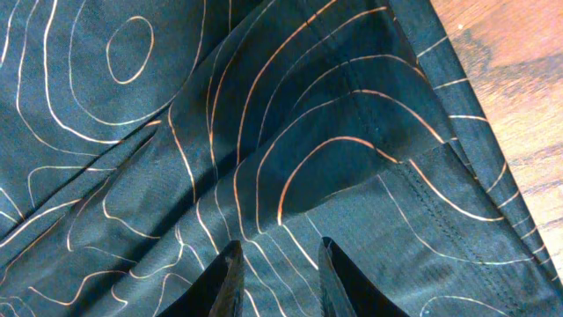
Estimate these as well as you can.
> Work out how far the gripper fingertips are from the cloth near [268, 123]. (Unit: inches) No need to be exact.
2 inches
